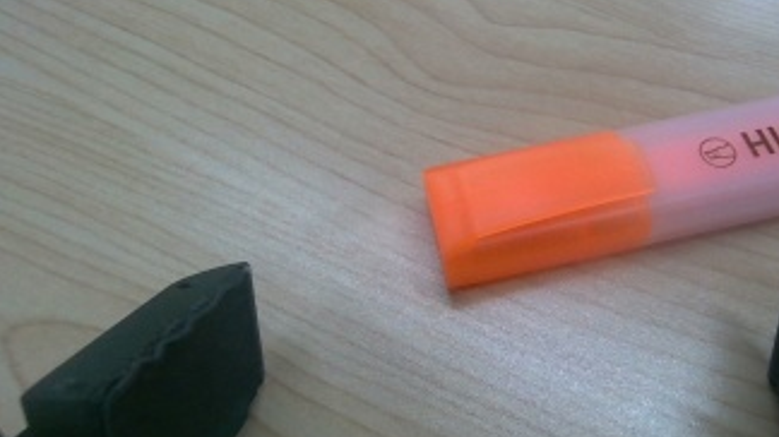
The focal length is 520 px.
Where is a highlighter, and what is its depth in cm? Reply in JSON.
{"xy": [559, 202], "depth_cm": 9.6}
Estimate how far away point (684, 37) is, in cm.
13.4
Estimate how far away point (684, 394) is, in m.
0.09
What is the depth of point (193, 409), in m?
0.07
